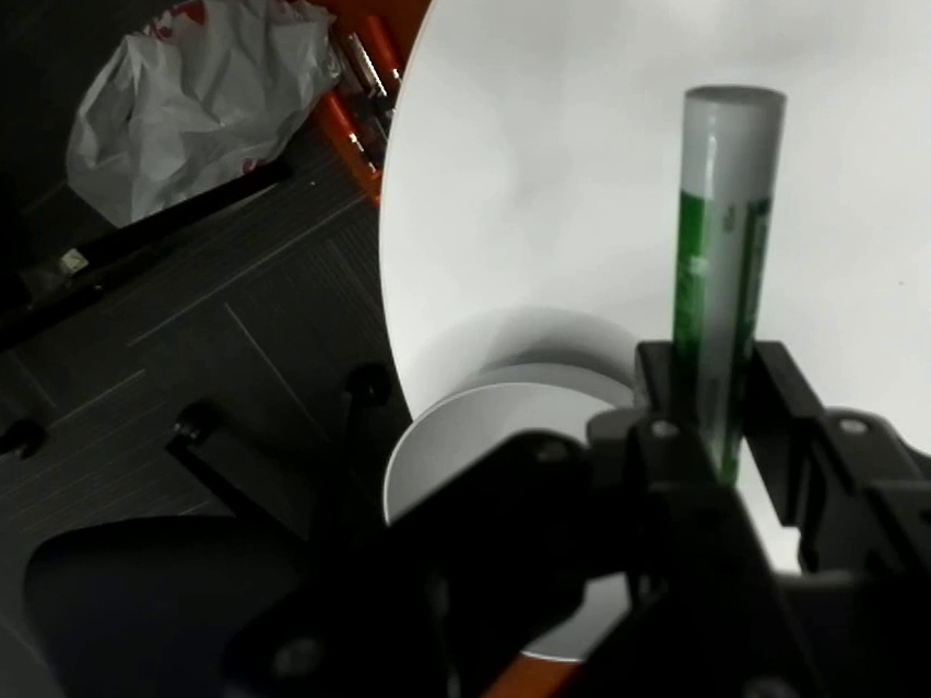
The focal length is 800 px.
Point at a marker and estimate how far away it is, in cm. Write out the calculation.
Location: (729, 163)
Edge pixels: (675, 278), (761, 287)
Size in the image = √((761 − 675)² + (287 − 278)²) = 86 px
Physical size ≈ 1.6 cm
Distance = focal length × physical size ÷ size in the image = 800 × 1.6 ÷ 86 = 14.9 cm
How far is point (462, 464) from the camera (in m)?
0.456
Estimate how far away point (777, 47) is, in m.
0.355
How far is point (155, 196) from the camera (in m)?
1.095
